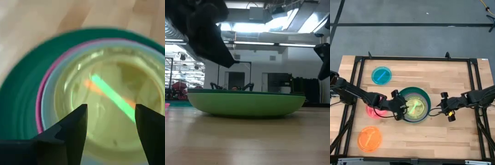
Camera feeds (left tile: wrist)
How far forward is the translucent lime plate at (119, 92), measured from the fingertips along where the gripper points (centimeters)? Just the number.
10.3
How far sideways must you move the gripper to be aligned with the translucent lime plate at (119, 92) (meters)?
0.022 right
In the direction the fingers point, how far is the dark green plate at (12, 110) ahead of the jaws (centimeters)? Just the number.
7.0
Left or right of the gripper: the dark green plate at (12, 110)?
left
